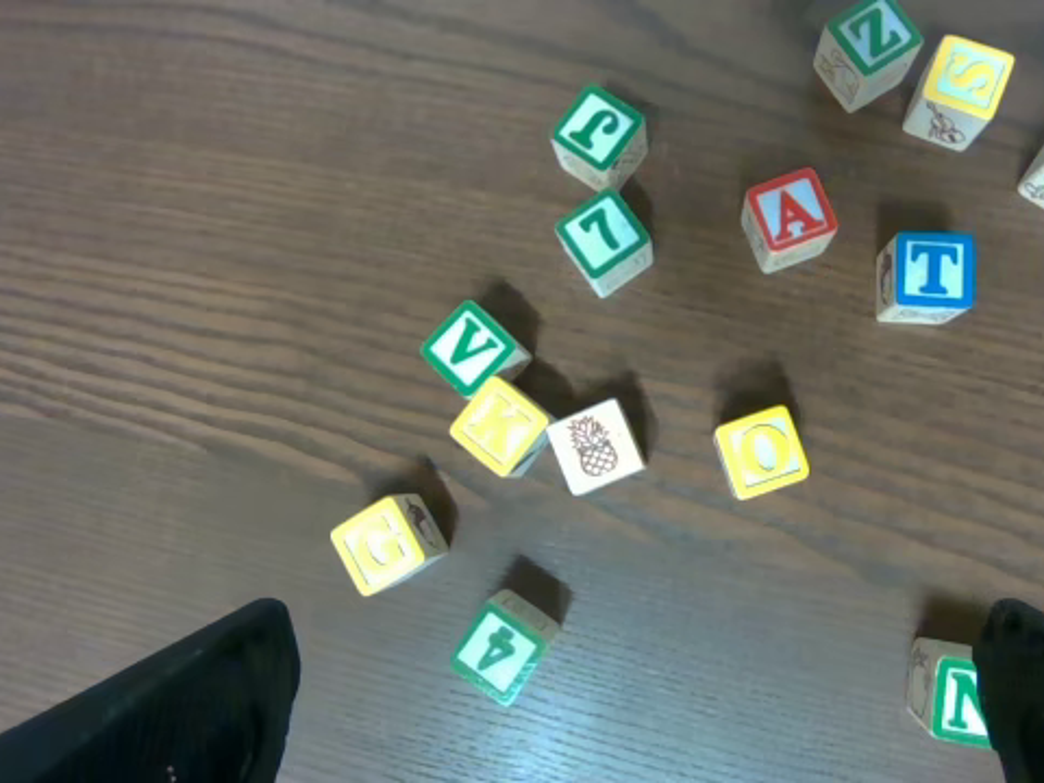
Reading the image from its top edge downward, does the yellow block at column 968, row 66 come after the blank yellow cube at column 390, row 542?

no

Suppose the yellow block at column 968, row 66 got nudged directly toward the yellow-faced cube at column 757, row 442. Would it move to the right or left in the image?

left

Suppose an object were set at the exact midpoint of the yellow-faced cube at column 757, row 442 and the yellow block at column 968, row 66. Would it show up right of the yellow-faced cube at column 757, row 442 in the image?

yes

